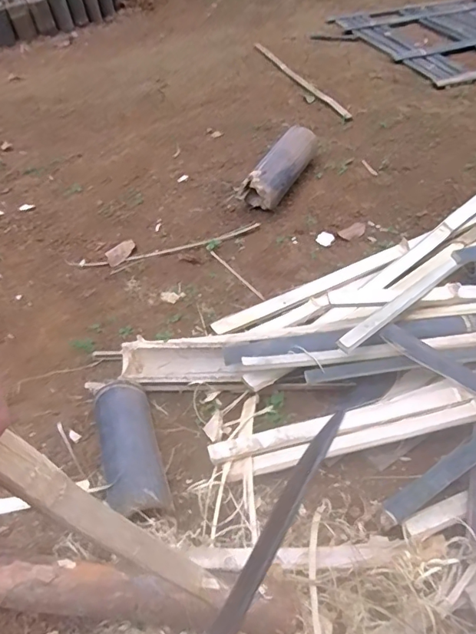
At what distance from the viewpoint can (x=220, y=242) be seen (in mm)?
1203

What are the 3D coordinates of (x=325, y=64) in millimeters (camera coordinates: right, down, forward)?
(348, -1006, 1910)

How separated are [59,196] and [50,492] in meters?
1.225

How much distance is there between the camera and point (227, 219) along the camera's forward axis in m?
1.269

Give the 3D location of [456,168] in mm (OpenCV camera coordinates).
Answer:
(634, -431, 1389)

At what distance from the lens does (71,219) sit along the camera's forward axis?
1.287 m

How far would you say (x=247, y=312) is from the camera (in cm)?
100.6

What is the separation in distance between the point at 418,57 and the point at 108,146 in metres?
1.308

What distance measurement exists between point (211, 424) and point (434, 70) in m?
1.733

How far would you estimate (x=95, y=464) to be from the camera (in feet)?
2.623

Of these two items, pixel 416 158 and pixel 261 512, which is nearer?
pixel 261 512

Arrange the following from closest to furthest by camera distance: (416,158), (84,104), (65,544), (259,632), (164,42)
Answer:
1. (259,632)
2. (65,544)
3. (416,158)
4. (84,104)
5. (164,42)

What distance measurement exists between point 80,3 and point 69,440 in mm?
2189

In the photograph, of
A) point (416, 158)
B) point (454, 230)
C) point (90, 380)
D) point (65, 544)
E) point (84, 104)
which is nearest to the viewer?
point (65, 544)

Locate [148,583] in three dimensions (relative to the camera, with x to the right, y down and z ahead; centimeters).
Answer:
(-11.4, 33.9, 60.8)

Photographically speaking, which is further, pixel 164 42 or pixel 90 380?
pixel 164 42

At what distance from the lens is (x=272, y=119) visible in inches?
62.21

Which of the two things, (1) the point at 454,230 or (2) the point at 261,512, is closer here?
(2) the point at 261,512

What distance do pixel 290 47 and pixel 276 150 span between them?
106.4cm

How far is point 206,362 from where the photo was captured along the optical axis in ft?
3.005

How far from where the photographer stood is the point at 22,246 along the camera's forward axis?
1.216m

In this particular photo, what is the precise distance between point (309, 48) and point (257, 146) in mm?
853

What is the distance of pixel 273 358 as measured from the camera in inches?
32.50
